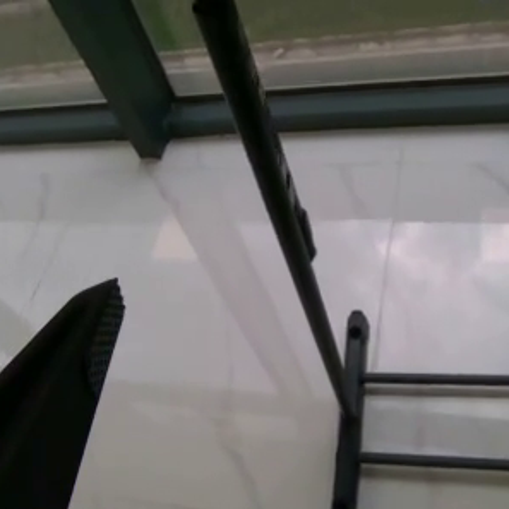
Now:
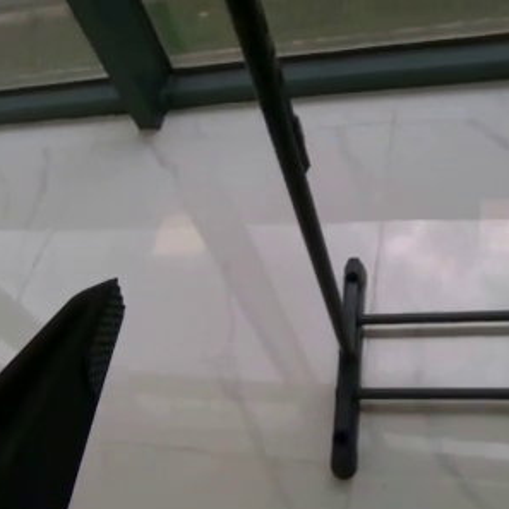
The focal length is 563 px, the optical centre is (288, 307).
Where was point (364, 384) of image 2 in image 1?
[365, 448]
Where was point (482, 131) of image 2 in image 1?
[491, 176]
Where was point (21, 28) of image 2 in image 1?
[21, 52]
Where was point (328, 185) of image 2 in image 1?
[331, 228]
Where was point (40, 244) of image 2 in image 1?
[38, 276]
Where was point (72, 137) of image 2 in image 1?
[72, 162]
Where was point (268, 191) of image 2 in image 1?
[271, 230]
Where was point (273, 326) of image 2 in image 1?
[273, 377]
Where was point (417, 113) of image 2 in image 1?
[425, 154]
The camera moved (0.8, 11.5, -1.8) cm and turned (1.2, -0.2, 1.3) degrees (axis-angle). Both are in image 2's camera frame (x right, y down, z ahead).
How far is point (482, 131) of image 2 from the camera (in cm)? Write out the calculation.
Same point in image 1: (491, 176)
Lens distortion: small
Corrected for the turn = (491, 176) rotated by (-1.2, 0.2, -1.3) degrees = (489, 184)
Parallax in y = 184 - 131 = 53 px
Pixels from centre = 184 - 307 = -123 px
Depth = (focal length * move down - pixels from centre * move ahead) / parallax = (563 * 11.5 - (-123) * (-1.8)) / 53 = (6474.5 - 221.4) / 53 = 6253.1 / 53 = 118.0 cm
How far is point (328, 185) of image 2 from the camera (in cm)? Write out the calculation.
Same point in image 1: (331, 228)
Lens distortion: small
Corrected for the turn = (331, 228) rotated by (-1.2, 0.2, -1.3) degrees = (331, 239)
Parallax in y = 239 - 185 = 54 px
Pixels from centre = 239 - 307 = -68 px
Depth = (focal length * move down - pixels from centre * move ahead) / parallax = (563 * 11.5 - (-68) * (-1.8)) / 54 = (6474.5 - 122.4) / 54 = 6352.1 / 54 = 117.6 cm
